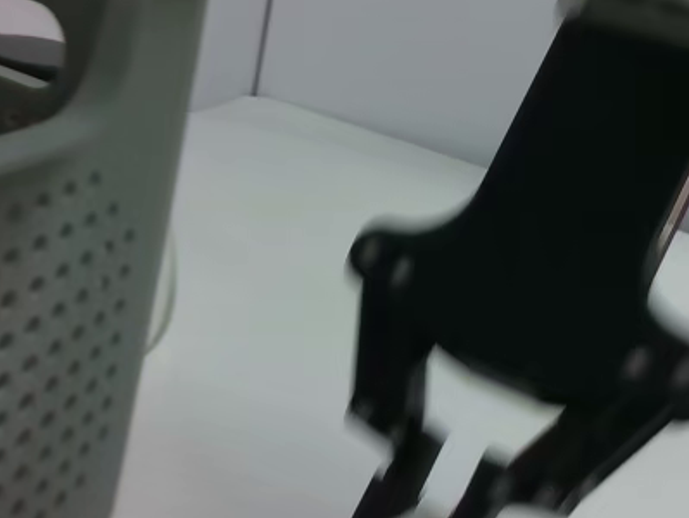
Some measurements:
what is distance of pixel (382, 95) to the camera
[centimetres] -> 84.5
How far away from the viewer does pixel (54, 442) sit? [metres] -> 0.261
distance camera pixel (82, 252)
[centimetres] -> 24.3
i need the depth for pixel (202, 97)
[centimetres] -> 80.2
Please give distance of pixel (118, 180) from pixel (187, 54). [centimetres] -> 3.7
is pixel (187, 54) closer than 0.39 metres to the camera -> yep
